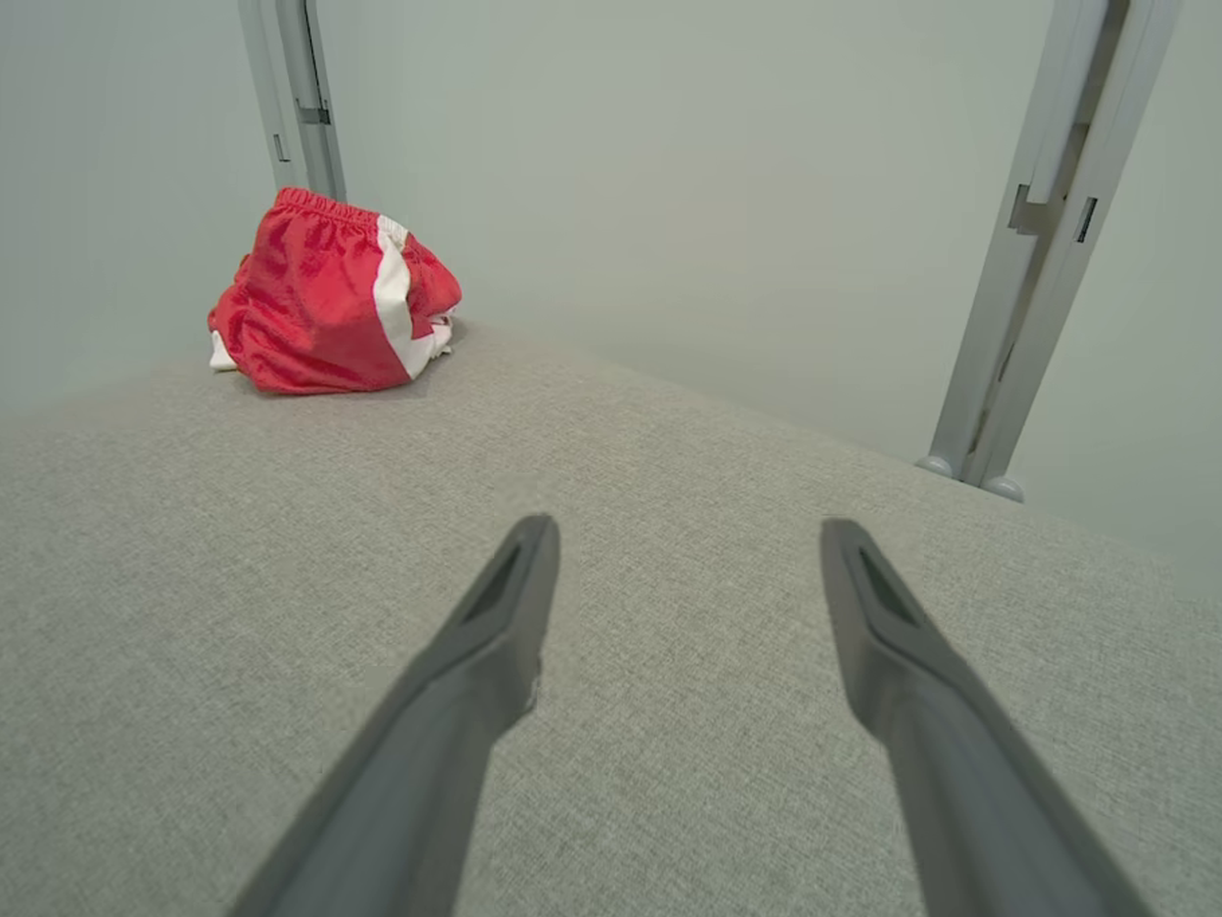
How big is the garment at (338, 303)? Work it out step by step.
True size ≈ 13.1 cm
Edge pixels: (301, 394), (376, 213)
Size in pixels = √((376 - 301)² + (394 - 213)²) = 196 px
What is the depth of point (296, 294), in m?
0.422
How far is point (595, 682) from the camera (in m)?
0.240
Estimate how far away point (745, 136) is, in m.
0.671
